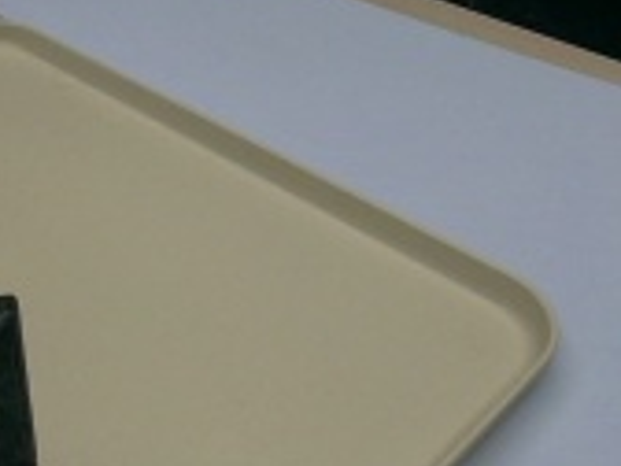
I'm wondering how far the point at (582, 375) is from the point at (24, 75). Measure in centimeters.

about 32.8 cm

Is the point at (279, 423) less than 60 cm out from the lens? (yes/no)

yes

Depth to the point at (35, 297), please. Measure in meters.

about 0.297 m

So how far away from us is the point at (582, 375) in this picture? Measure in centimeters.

about 28.4 cm

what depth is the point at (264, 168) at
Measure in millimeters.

about 371 mm

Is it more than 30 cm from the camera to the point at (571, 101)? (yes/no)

yes

